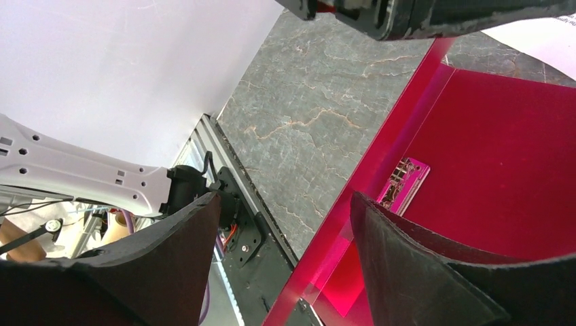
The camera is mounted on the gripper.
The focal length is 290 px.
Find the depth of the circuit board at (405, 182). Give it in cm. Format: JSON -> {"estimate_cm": 31.1}
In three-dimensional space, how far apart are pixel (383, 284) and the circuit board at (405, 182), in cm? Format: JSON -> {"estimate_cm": 23.3}
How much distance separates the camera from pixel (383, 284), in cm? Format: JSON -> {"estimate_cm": 9.9}
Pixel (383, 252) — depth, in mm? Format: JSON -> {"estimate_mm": 98}
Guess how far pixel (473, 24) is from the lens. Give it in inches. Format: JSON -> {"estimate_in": 3.3}
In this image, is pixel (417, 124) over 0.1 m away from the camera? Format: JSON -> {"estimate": true}
